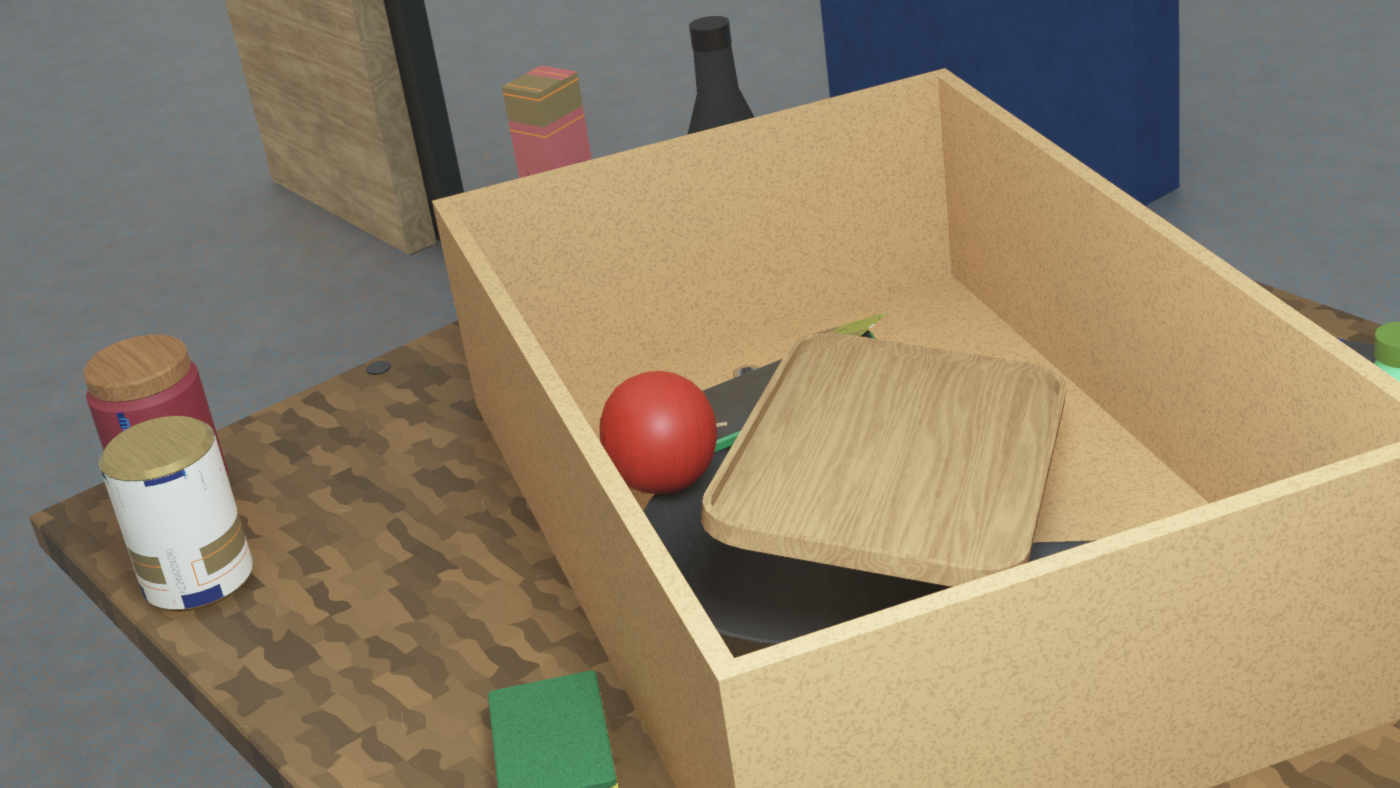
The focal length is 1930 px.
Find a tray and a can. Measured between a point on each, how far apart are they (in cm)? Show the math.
Tray: pixel (891, 460), depth: about 112.8 cm
Can: pixel (177, 512), depth: about 122.5 cm
Difference across the image: about 44.5 cm
Depth difference = 122.5 - 112.8 = 9.7 cm
Total distance = sqrt(difference across the image^2 + depth difference^2) = sqrt(44.5^2 + 9.7^2) = 45.5 cm
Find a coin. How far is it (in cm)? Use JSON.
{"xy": [378, 367], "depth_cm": 151.8}
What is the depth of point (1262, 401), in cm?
111.9
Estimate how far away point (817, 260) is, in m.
1.479
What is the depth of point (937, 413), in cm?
119.0
